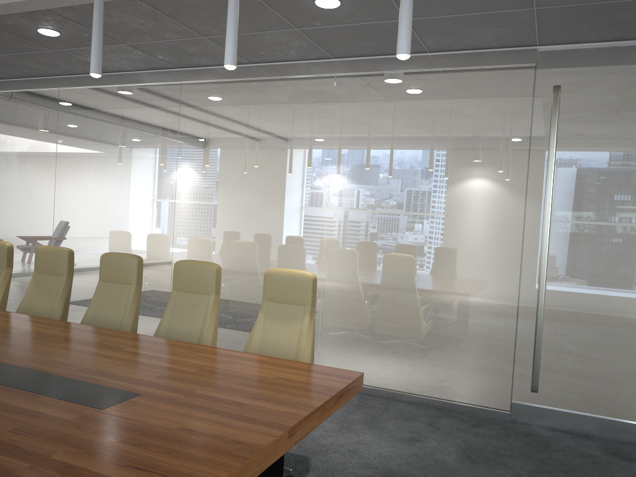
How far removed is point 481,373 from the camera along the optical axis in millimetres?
5309

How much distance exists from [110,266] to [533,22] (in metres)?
4.09

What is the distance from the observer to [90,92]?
23.6 feet

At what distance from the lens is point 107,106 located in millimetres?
7099

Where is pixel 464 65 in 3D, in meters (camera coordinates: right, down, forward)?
(1.41, -1.67, 5.31)

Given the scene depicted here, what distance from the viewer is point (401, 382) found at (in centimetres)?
562

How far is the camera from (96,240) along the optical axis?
719 cm

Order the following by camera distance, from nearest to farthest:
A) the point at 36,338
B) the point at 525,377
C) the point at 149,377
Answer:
the point at 149,377 < the point at 36,338 < the point at 525,377

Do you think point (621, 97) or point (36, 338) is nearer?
point (36, 338)

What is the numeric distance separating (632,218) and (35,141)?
7.31 m

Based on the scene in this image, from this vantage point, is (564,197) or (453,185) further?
(453,185)

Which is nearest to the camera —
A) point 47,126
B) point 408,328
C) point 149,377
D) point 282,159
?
point 149,377

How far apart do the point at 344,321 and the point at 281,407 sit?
10.6 feet

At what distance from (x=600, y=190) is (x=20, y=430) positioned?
15.6 feet

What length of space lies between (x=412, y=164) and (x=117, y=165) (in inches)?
150

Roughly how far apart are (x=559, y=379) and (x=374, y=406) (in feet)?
5.70

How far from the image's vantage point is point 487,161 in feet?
17.3

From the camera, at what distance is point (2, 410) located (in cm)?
240

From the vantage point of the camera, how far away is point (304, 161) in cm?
602

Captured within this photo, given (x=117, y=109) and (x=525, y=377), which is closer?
(x=525, y=377)

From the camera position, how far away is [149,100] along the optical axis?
683 centimetres

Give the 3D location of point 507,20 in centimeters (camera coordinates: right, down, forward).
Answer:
(154, -177, 447)

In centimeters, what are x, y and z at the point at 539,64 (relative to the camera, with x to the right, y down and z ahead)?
(204, -160, 509)
